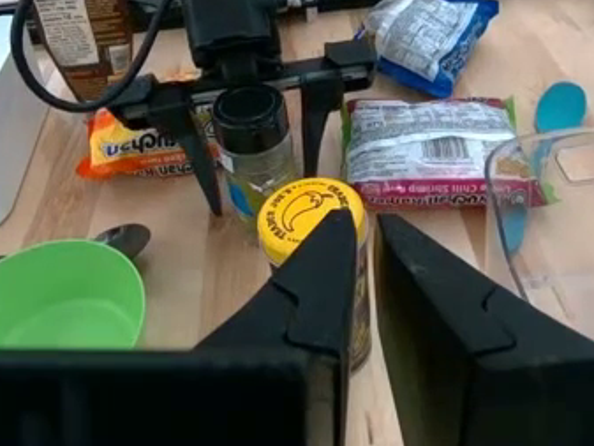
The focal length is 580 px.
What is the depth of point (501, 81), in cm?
50.6
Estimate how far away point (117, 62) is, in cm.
50.5
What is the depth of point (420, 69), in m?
0.481
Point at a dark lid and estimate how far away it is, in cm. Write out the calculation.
Location: (251, 117)
Opposite edges: (216, 125), (285, 113)
Size in the image = √((285 − 216)² + (125 − 113)²) = 70 px
Physical size ≈ 4.0 cm
Depth = focal length × physical size / size in the image = 580 × 4.0 / 70 = 33.1 cm
